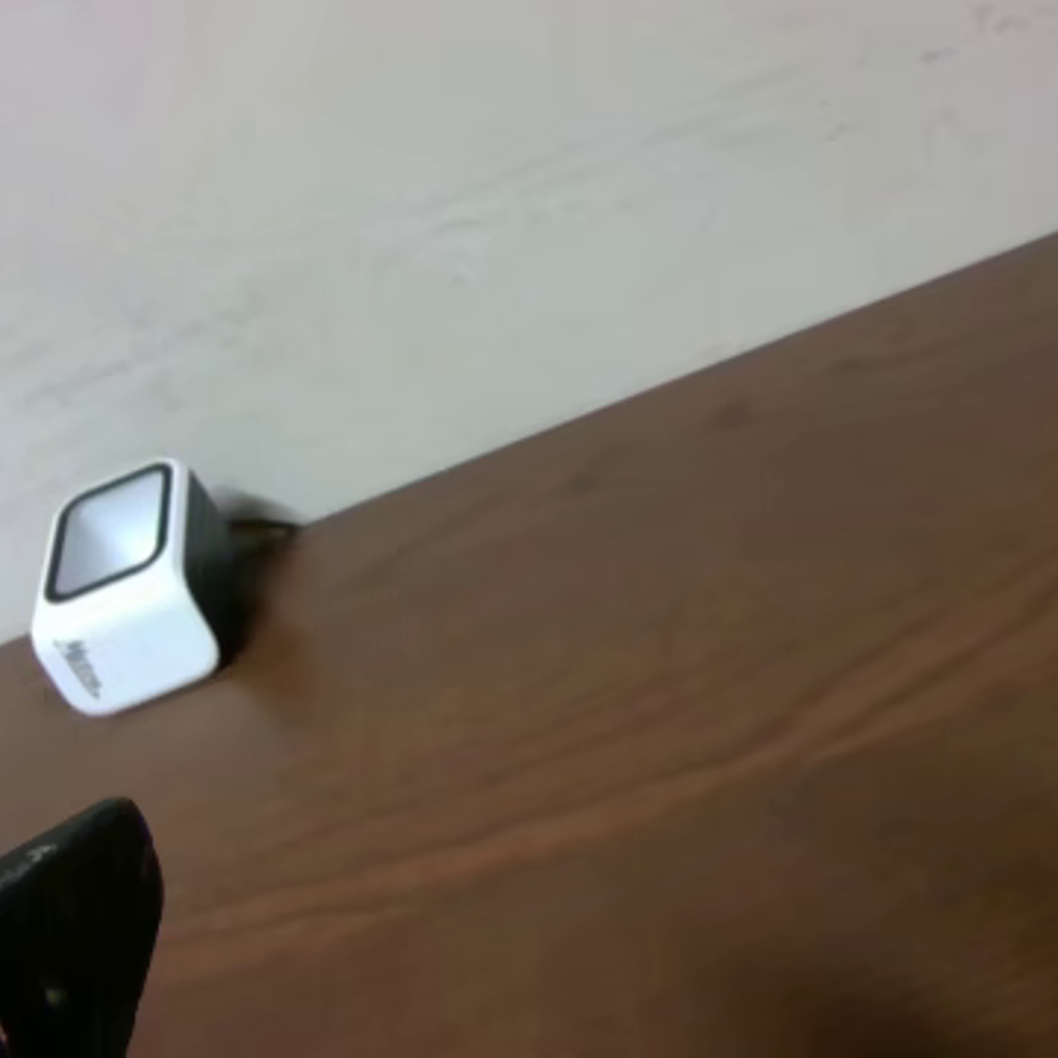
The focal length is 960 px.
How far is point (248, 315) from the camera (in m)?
0.559
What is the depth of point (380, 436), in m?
0.605
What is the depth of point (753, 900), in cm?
28.1
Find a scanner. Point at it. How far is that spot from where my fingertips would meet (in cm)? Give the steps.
Where the fingertips would meet: pixel (621, 875), depth ≈ 9.5 cm
Scanner: pixel (133, 589), depth ≈ 47.3 cm
Forward = object depth − fingertip depth = 47.3 − 9.5 = 37.8 cm
Right of the fingertips ≈ -24.4 cm
Down from the fingertips ≈ -0.3 cm
Straight-line distance = √(forward² + right² + down²) = √(37.8² + (-24.4)² + (-0.3)²) = 45.0 cm
